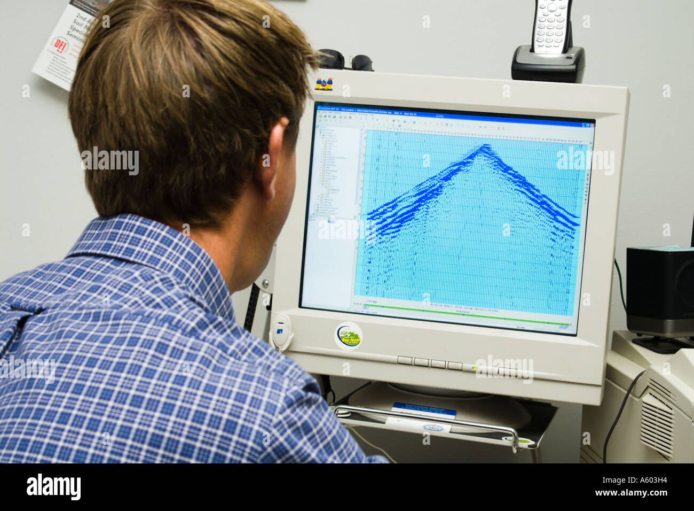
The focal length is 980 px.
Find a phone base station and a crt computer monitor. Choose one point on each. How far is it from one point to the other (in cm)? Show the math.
Phone base station: at (549, 65), depth ~ 131.0 cm
Crt computer monitor: at (454, 233), depth ~ 127.9 cm
Gap across the image ~ 26.1 cm
Depth gap = 131.0 - 127.9 = 3.1 cm
Straight-line distance = sqrt(gap across the image**2 + depth gap**2) = sqrt(26.1**2 + 3.1**2) = 26.3 cm
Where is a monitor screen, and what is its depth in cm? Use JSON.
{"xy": [447, 216], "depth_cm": 128.2}
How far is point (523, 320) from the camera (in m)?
1.269
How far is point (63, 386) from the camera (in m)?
0.846
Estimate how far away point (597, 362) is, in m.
1.240
